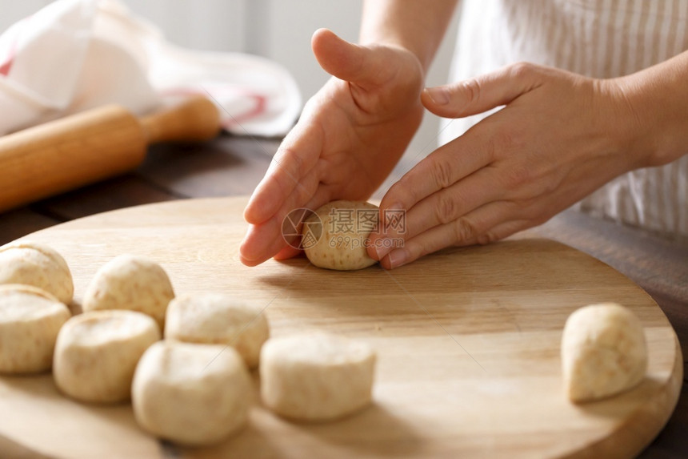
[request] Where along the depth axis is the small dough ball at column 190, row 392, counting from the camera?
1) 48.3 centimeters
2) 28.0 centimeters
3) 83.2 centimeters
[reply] 1
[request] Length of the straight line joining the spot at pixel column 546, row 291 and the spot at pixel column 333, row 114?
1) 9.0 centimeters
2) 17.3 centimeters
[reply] 2
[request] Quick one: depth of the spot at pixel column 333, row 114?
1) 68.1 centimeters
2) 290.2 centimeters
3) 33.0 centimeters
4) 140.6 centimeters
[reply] 1
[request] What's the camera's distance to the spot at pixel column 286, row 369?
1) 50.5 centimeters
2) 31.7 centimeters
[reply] 1
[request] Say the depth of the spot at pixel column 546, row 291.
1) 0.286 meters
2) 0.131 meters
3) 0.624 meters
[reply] 3
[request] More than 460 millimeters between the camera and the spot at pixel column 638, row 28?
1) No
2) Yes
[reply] 2
